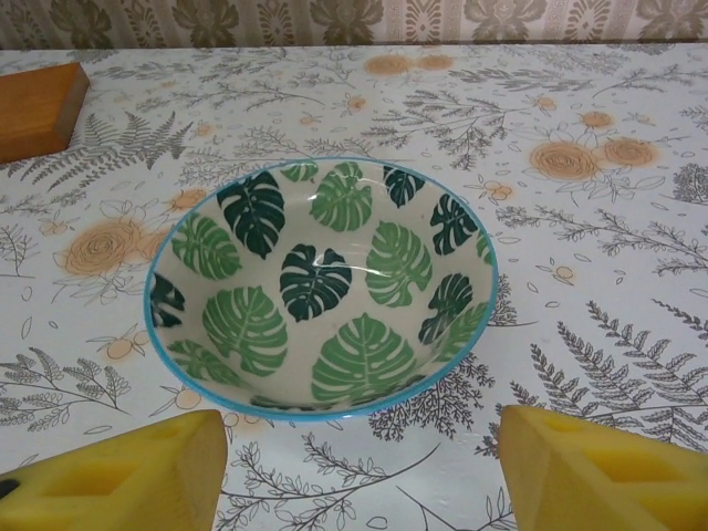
The surface at [246, 315] is at a depth of 188 millimeters.
In camera coordinates, the surface at [236, 320] has a depth of 184 millimeters.
In this image, the depth of the surface at [574, 490] is roughly 63 millimeters.
When the surface at [306, 285] and the surface at [7, 291] are compared by camera distance, the farther is the surface at [7, 291].
